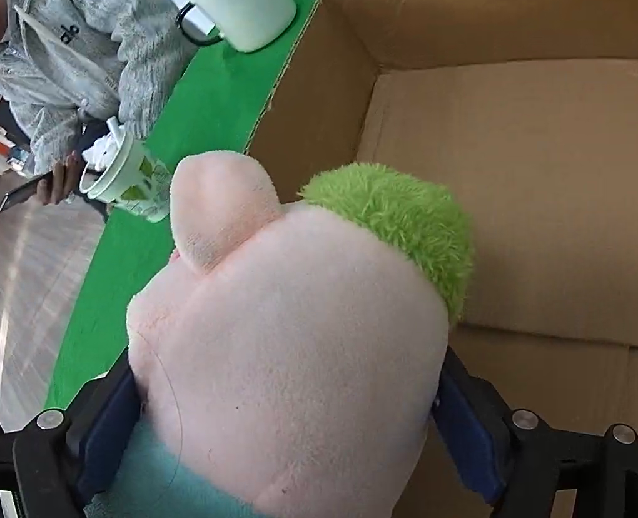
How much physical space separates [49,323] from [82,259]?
0.614 meters

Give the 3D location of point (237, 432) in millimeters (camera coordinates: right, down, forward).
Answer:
(-17, 38, 77)

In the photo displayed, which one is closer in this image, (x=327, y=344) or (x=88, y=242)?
(x=327, y=344)

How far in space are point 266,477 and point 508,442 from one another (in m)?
0.054

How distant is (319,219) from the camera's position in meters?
0.098

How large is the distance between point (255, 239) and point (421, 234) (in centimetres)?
4.3

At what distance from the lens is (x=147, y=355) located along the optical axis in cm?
8.7

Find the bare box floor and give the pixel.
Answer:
[567, 188]

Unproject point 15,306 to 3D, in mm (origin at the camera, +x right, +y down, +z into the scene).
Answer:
(-2981, 534, 2933)

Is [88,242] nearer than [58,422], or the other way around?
[58,422]

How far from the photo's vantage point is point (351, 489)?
0.080 meters

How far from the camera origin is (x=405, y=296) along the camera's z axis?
9.3 centimetres

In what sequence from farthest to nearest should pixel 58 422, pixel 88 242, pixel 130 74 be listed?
pixel 88 242 → pixel 130 74 → pixel 58 422

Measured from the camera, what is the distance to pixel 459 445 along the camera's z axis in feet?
0.275

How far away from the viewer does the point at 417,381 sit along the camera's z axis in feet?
0.303

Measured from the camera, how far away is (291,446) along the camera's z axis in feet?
0.251

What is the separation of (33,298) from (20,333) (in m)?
0.383

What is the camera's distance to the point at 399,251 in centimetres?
9.7
